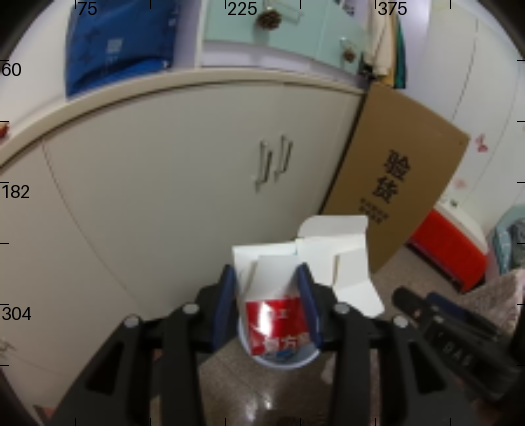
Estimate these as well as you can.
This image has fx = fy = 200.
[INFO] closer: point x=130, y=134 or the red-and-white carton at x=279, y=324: the red-and-white carton at x=279, y=324
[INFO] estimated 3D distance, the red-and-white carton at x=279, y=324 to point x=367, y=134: 79.7 centimetres
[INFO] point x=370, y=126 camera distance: 64.0 centimetres
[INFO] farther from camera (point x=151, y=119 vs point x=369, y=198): point x=369, y=198
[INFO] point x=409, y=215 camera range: 69.6 centimetres
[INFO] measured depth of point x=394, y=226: 76.6 centimetres
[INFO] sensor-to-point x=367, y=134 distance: 67.0 centimetres
